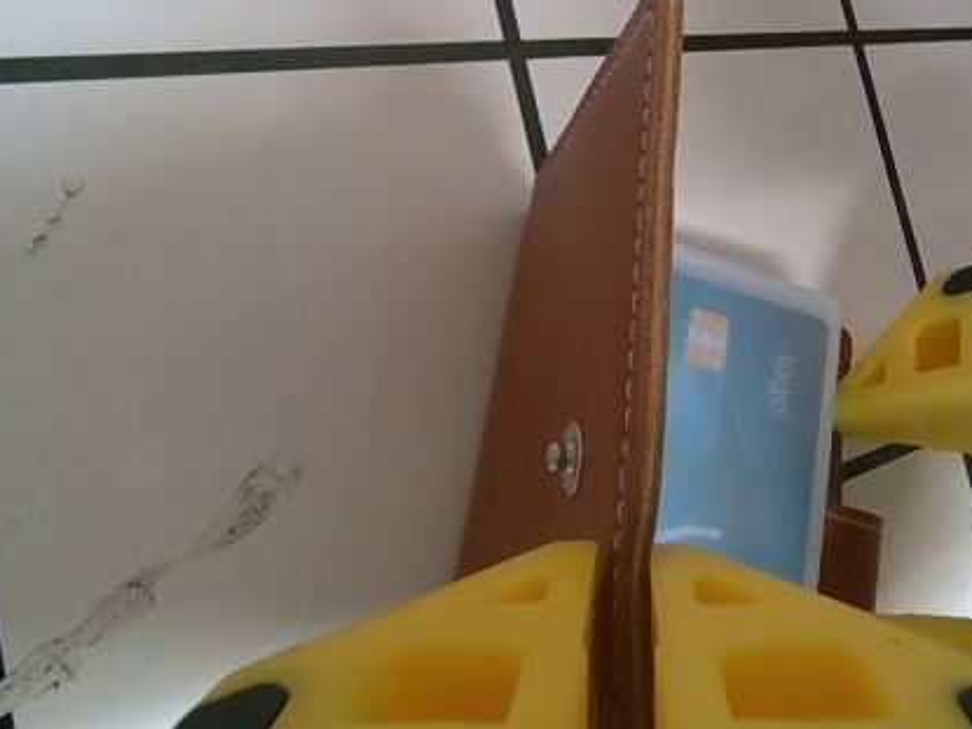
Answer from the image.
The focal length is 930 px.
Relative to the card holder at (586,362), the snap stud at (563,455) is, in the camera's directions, 0.3cm left, 1.1cm down and 0.1cm forward.
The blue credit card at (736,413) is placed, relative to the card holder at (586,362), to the right in this shot.
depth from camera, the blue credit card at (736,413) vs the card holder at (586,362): farther
